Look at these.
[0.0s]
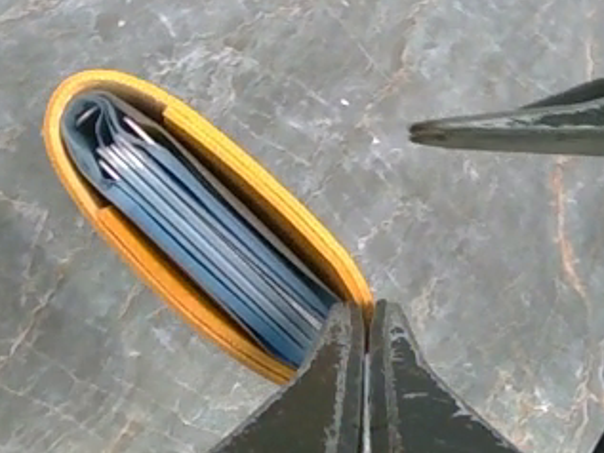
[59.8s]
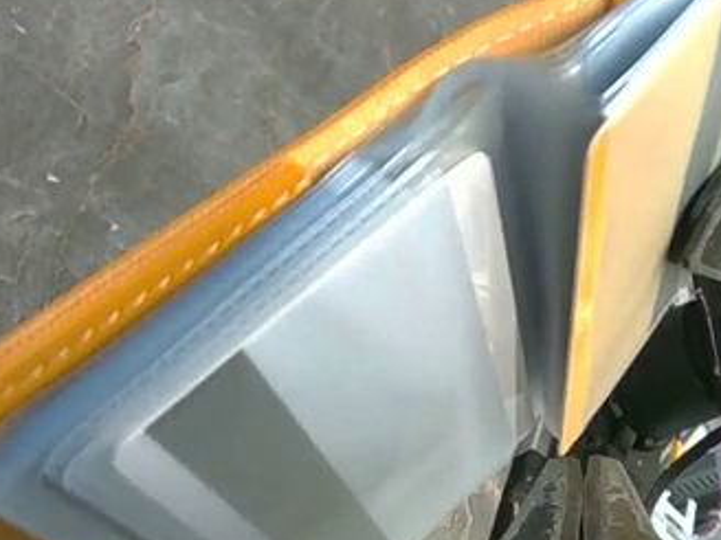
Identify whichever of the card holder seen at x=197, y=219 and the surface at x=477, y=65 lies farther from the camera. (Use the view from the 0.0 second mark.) The surface at x=477, y=65, by depth.
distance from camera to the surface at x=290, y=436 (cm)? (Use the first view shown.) That's 8.8 centimetres.
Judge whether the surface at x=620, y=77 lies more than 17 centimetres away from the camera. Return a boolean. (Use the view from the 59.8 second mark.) false
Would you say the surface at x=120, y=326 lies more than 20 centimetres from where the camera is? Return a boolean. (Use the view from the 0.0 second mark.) true
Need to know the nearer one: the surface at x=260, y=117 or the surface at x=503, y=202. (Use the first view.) I'd say the surface at x=260, y=117.
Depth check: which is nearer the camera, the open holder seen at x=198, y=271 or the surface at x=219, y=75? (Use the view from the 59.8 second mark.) The open holder seen at x=198, y=271.
